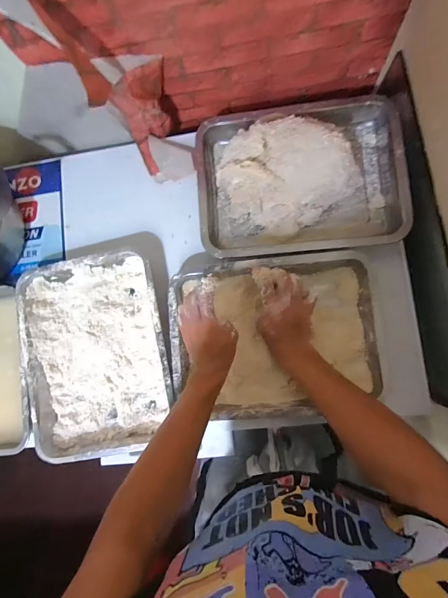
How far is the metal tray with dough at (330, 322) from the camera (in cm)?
53.2
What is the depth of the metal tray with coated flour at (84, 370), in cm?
56.4
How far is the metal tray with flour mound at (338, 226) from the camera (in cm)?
51.9
